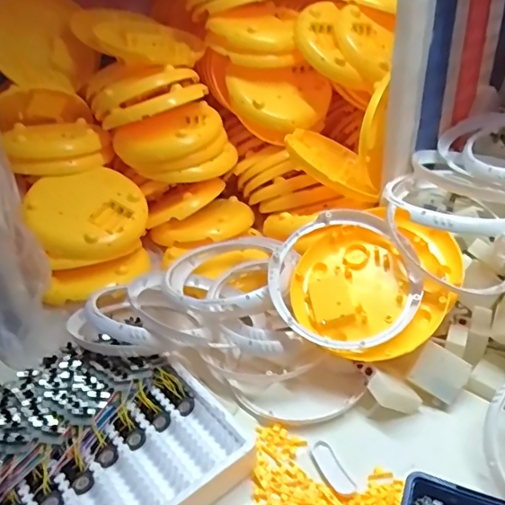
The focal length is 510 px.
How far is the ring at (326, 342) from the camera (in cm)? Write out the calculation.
Edge pixels: (267, 279), (422, 279)
Actual size ≈ 19.1 cm
Apparent size = 422 - 267 = 155 px
Depth = focal length · actual size / apparent size = 510 · 19.1 / 155 = 62.8 cm
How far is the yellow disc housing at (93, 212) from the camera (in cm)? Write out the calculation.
Edge pixels: (24, 216), (148, 216)
Actual size ≈ 18.9 cm
Apparent size = 148 - 24 = 124 px
Depth = focal length · actual size / apparent size = 510 · 18.9 / 124 = 77.7 cm
